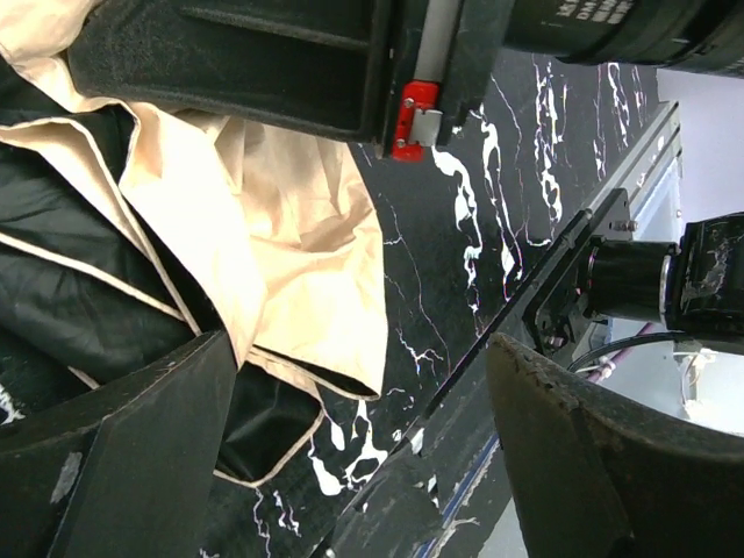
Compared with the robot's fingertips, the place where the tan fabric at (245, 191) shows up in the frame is higher.
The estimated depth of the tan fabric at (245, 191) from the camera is 16.6 cm.
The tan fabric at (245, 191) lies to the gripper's left.
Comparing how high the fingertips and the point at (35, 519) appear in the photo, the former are higher.
